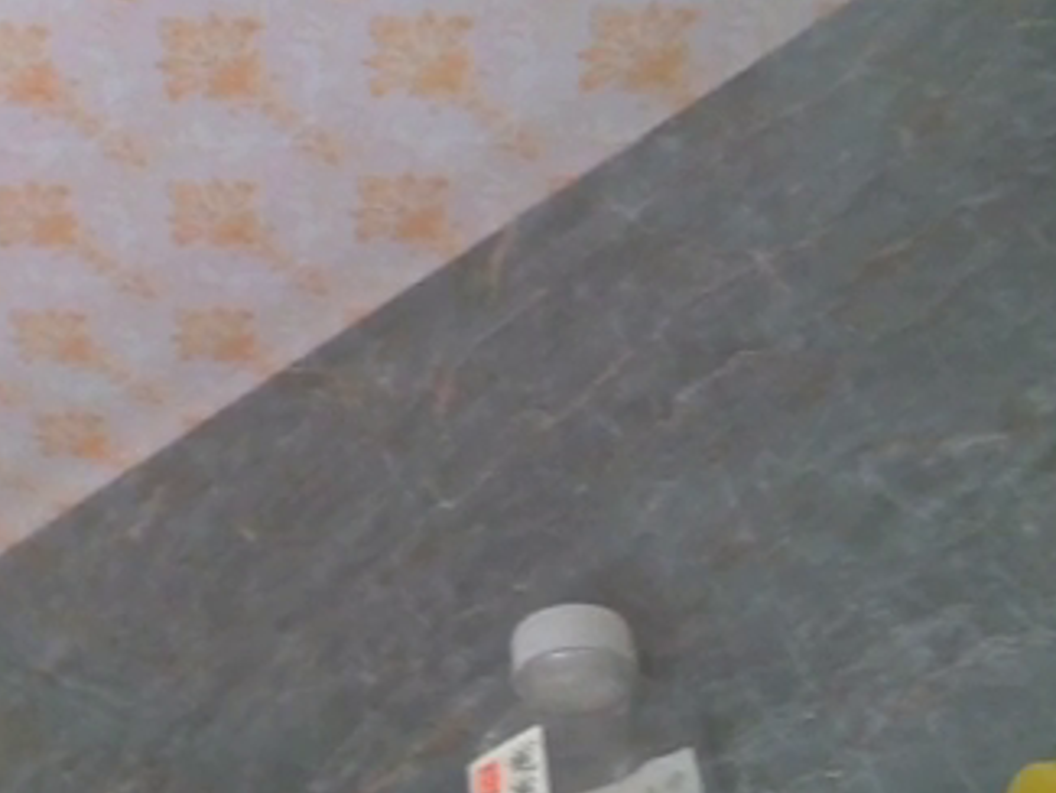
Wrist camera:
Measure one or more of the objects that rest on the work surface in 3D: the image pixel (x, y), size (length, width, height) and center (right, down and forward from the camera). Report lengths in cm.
clear bottle white cap: [544, 632]; [3.6, 1.3, 4.3]; [1.9, 8.6, 43.7] cm

